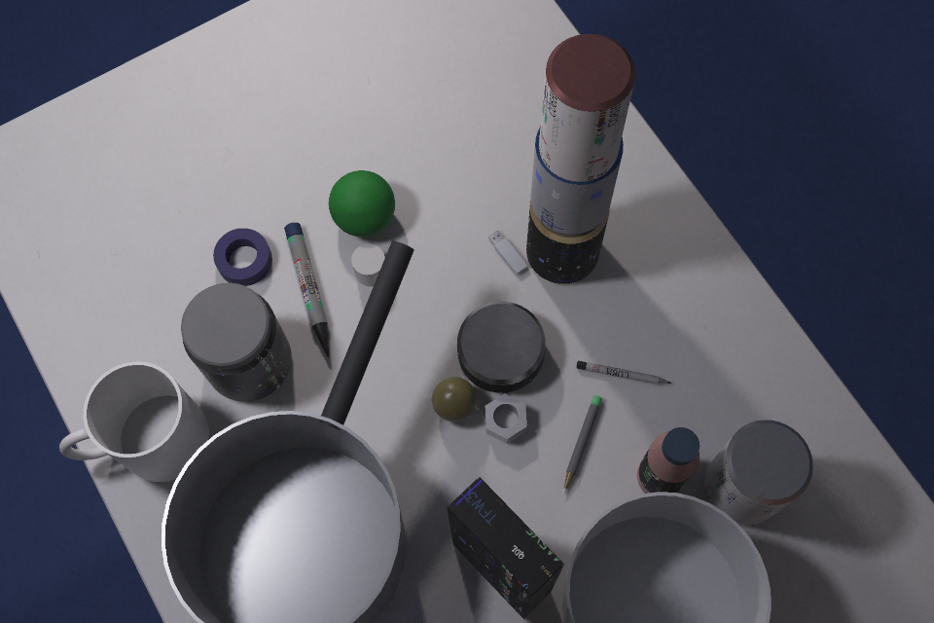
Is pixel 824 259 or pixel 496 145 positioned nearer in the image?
pixel 496 145

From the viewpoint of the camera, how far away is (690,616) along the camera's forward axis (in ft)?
3.362

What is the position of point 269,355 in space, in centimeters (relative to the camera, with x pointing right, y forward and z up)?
(-18.0, 102.9, -4.0)

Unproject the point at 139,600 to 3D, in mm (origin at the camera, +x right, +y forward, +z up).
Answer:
(-550, 1907, -485)

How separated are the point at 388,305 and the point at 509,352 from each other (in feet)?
0.474

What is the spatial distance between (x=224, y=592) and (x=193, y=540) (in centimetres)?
5.6

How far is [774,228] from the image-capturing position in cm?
212.2

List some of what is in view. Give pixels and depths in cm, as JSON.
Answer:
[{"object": "pot", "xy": [292, 506], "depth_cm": 106.5}, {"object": "marker", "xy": [307, 283], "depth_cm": 112.8}]

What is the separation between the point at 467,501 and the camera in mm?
876

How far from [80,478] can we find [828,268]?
139.6cm

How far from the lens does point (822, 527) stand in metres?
1.055

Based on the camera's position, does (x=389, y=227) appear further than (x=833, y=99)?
No

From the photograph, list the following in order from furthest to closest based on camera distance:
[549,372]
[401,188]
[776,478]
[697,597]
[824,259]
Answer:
[824,259] > [401,188] > [549,372] > [697,597] > [776,478]

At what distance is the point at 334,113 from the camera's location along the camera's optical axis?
121.4 centimetres

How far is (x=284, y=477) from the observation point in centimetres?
107.5

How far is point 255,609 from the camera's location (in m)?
1.033

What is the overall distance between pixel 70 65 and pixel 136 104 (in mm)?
1166

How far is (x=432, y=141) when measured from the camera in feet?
3.937
